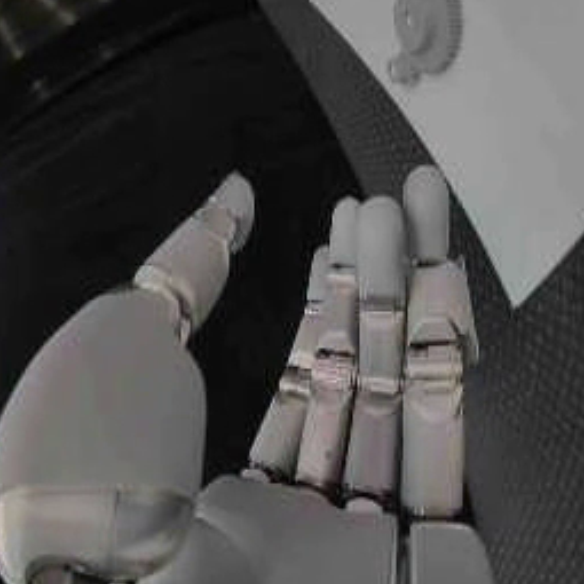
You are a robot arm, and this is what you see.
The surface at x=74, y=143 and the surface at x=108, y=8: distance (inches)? 20.3 inches
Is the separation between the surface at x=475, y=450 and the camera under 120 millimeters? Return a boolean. False
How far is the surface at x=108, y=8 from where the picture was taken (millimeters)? 970 millimeters
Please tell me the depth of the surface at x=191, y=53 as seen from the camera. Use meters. 1.229 meters
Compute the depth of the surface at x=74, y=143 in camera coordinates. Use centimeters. 106.7 centimeters
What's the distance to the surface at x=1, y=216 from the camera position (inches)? 36.9 inches
